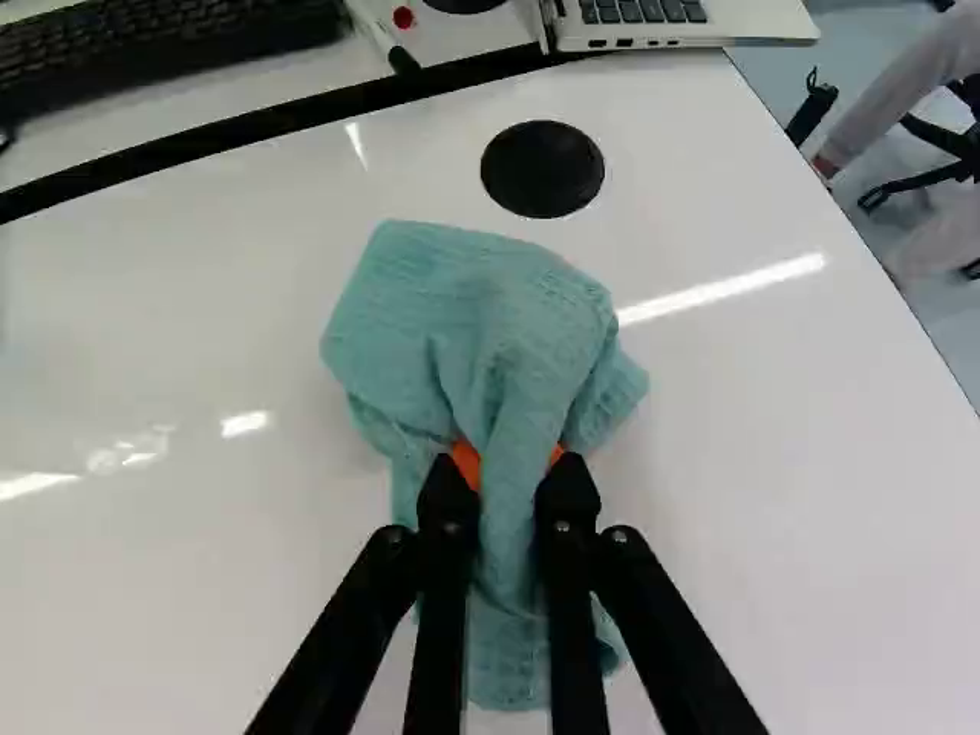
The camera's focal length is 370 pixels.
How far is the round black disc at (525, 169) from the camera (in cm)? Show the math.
Actual size ~ 8.9 cm
Opposite edges: (481, 169), (604, 169)
Size in the image = 604 - 481 = 123 px
Depth = focal length * actual size / size in the image = 370 * 8.9 / 123 = 26.8 cm
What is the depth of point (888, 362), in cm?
22.4
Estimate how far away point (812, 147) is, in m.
1.244
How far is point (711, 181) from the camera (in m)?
0.263
